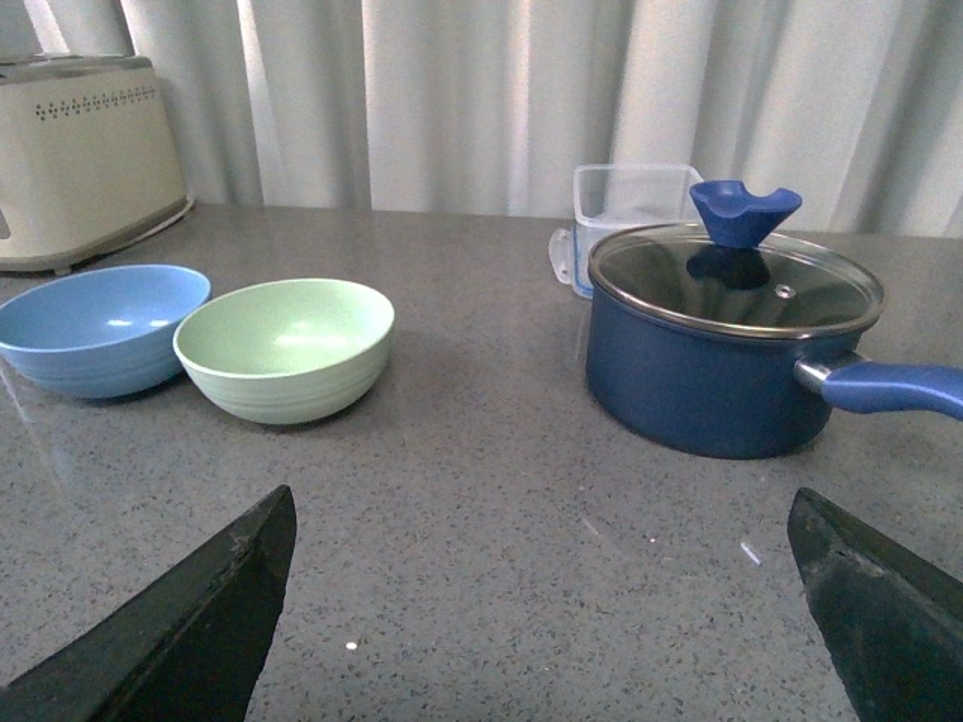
[INFO] forward reach from fingertips to the dark navy pot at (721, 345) (mm): 202
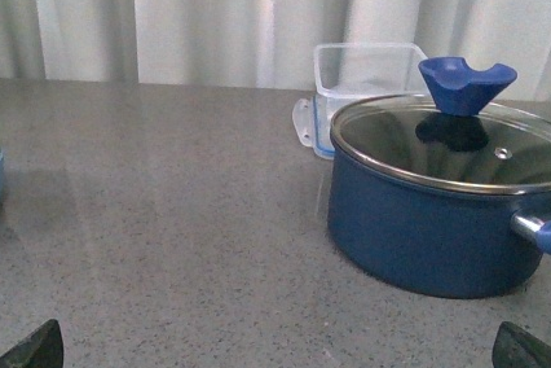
[INFO] forward reach from fingertips to the dark navy pot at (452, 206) (mm): 199
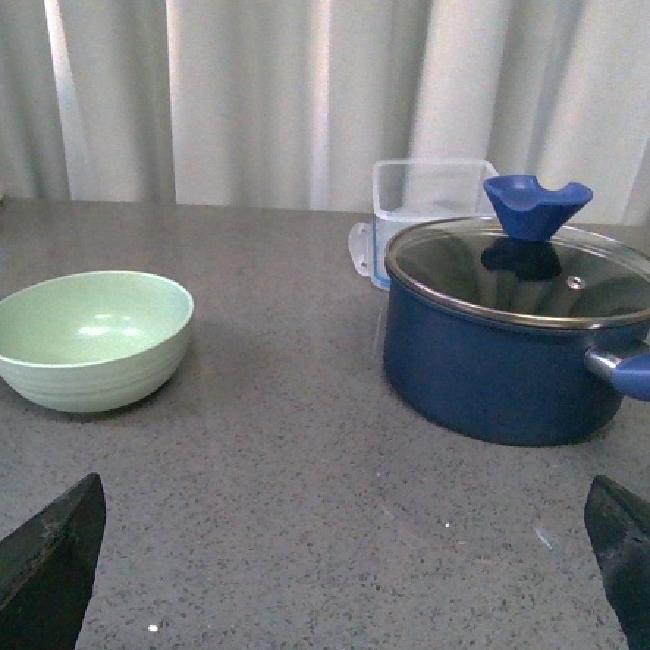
[INFO] forward reach from fingertips to the green bowl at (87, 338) (mm): 312
